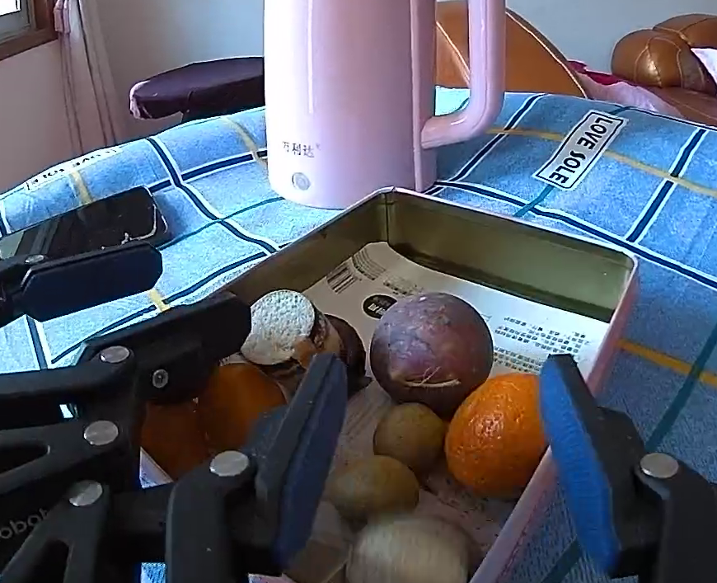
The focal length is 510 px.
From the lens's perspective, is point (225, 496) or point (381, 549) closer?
point (225, 496)

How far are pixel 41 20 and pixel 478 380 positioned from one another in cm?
211.2

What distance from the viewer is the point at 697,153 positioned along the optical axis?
1.000 ft

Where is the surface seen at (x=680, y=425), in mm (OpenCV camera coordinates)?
(133, 62, 179)

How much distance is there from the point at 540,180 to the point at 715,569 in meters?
0.336

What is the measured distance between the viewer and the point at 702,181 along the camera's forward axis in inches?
11.48

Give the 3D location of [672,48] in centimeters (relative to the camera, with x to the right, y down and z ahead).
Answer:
(139.8, -109.0, 177.3)

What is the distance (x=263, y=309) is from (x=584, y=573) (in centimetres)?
14.8

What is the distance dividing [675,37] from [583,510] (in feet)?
8.352

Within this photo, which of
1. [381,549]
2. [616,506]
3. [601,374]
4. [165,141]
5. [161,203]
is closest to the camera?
[616,506]

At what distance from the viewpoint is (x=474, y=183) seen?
0.375 metres

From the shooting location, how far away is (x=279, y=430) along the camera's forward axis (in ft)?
0.304

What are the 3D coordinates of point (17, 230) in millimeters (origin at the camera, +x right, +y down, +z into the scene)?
(-274, -38, 334)

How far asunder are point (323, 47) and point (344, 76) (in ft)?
0.083

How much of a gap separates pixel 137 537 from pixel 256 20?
2.272 meters

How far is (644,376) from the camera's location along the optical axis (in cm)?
20.6

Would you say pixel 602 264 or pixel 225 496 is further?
pixel 602 264

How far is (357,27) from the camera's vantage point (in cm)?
30.3

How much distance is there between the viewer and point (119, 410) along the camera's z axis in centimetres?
9.7

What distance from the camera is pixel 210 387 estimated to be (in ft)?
0.588

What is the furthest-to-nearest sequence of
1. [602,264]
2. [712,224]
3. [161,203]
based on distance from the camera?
1. [161,203]
2. [712,224]
3. [602,264]

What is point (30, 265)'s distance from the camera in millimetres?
143

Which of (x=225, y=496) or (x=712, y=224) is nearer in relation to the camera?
(x=225, y=496)
